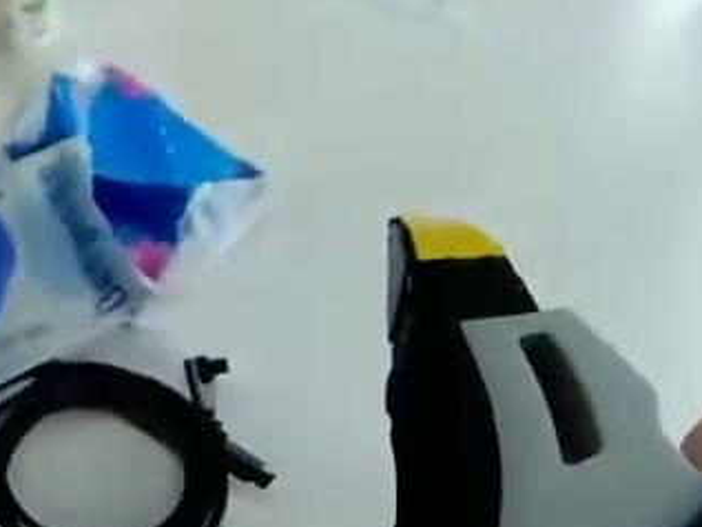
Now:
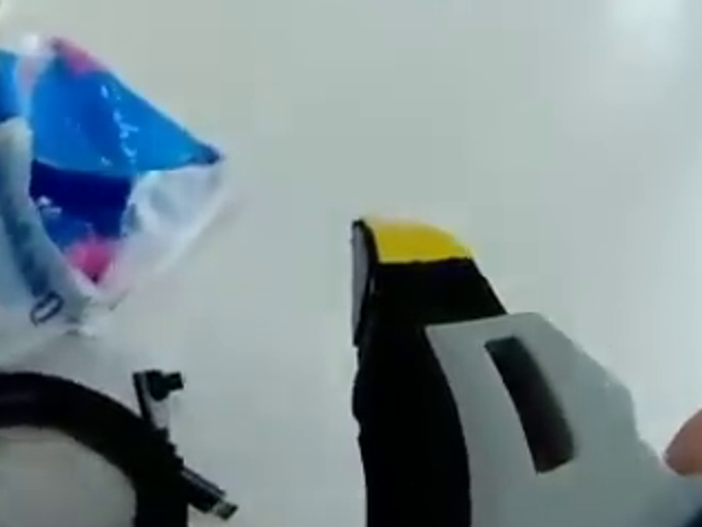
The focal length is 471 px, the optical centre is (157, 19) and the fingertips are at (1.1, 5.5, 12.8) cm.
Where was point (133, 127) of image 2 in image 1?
[177, 144]
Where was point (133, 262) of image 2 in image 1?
[185, 263]
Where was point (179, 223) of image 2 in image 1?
[223, 230]
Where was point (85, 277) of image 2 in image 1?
[145, 276]
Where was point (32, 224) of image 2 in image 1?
[99, 229]
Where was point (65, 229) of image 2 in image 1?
[122, 233]
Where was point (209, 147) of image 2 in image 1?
[247, 163]
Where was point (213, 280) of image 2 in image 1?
[253, 280]
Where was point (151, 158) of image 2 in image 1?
[196, 171]
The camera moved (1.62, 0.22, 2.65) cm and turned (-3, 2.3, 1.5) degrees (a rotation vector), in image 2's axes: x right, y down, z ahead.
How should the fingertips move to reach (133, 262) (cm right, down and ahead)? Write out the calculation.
Match in image 1: (185, 263)
Lens distortion: too large to triangulate
Depth ≈ 16.6 cm
Right of the camera ≈ -0.9 cm
Down from the camera ≈ 9.5 cm
From the fingertips = (right, down, depth) − fingertips = (-0.9, 9.5, 16.6) − (1.1, 5.5, 12.8) = (-2.0, 4.0, 3.8) cm
Between the fingers? no
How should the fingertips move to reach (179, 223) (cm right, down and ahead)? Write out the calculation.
Match in image 1: (223, 230)
Lens distortion: too large to triangulate
Depth ≈ 18.4 cm
Right of the camera ≈ 0.9 cm
Down from the camera ≈ 8.5 cm
From the fingertips = (right, down, depth) − fingertips = (0.9, 8.5, 18.4) − (1.1, 5.5, 12.8) = (-0.2, 3.0, 5.6) cm
Between the fingers? no
